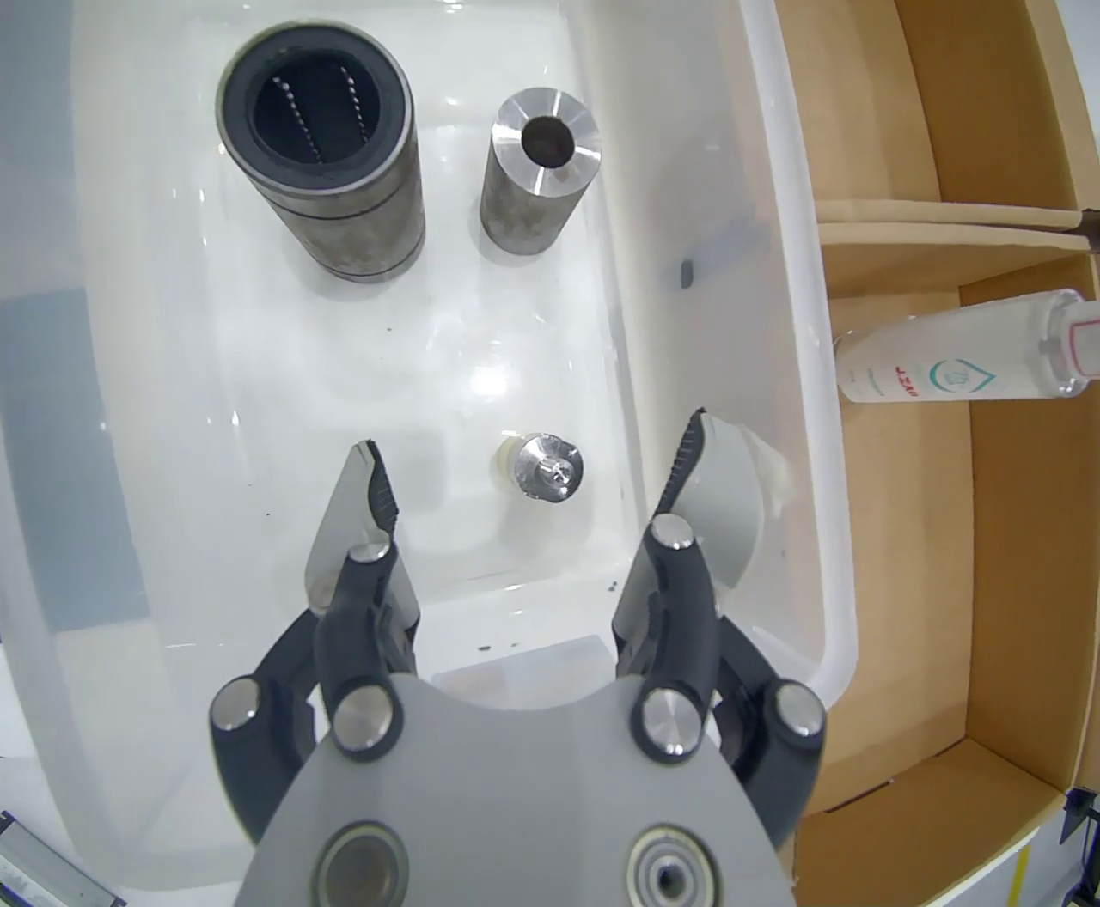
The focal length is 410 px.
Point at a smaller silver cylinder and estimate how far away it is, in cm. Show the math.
Location: (538, 170)
Edge pixels: (528, 255), (555, 88)
Apparent size = sqrt((555 - 528)^2 + (255 - 88)^2) = 169 px
Physical size ≈ 6.0 cm
Distance = focal length * physical size / apparent size = 410 * 6.0 / 169 = 14.6 cm
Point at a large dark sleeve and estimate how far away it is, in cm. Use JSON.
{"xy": [320, 138], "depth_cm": 13.4}
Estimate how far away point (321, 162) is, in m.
0.145
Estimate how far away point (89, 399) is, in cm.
15.5
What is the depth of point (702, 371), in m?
0.144
